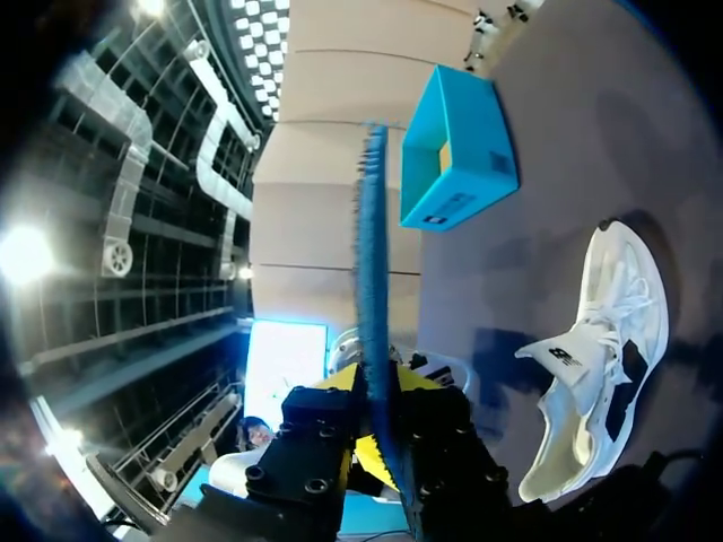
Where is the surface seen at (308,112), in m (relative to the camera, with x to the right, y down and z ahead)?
(-0.646, -1.565, 1.785)

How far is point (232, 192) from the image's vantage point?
5.407m

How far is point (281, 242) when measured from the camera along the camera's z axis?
1786 mm

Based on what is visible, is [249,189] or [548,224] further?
[249,189]

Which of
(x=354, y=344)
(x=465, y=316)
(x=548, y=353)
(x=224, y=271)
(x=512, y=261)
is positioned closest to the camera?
(x=548, y=353)

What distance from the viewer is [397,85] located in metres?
1.661

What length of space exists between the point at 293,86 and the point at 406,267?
78.33 inches

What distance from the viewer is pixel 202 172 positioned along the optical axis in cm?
398.9

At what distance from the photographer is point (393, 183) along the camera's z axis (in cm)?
176.4

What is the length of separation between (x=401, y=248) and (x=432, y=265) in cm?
110.8

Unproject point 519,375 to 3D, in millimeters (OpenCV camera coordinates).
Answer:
(239, 165, 326)

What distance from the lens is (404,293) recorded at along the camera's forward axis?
199.8 centimetres

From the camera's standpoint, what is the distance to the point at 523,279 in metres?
0.347

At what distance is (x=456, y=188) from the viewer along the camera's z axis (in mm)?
396

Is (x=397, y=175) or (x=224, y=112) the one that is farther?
(x=224, y=112)

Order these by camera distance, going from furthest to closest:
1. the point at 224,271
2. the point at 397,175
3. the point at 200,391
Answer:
the point at 224,271 > the point at 200,391 > the point at 397,175

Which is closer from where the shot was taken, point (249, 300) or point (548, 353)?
point (548, 353)

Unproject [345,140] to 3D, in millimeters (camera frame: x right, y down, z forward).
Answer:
(-283, -1205, 1827)

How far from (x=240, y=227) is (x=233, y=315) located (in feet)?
9.032

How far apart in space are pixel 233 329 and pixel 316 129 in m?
6.635

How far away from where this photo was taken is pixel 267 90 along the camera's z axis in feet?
13.263

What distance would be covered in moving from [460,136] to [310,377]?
1817 mm

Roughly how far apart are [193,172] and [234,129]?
1.663 meters
